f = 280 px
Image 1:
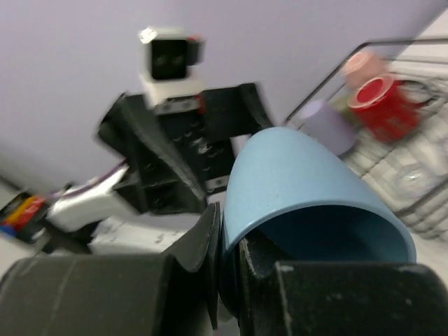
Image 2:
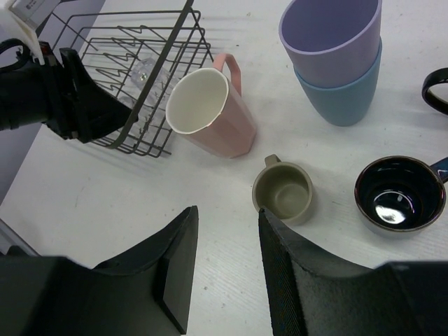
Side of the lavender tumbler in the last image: right.
